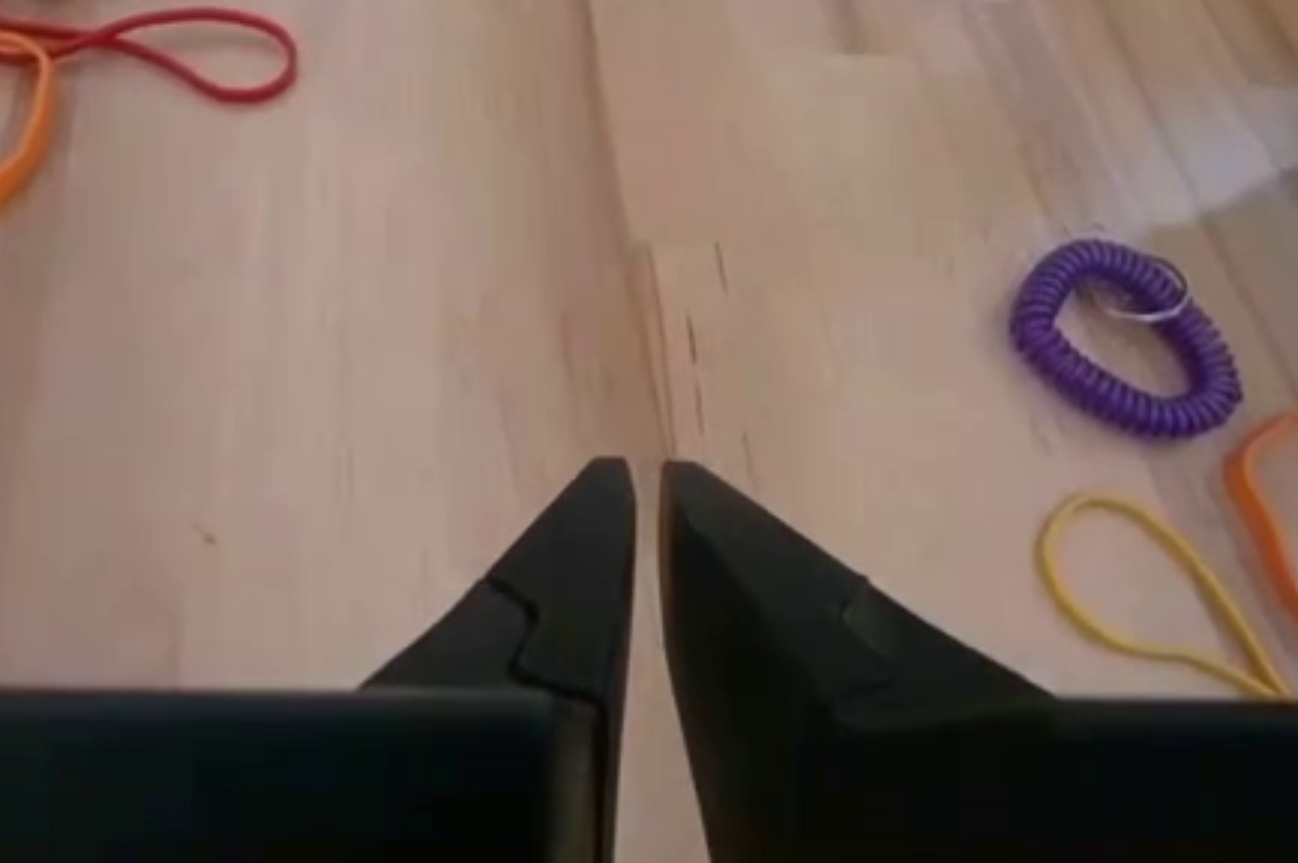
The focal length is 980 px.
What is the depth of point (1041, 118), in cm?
27.1
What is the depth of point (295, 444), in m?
0.188
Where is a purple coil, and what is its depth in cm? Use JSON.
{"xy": [1092, 262], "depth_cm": 23.5}
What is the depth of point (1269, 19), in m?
0.314
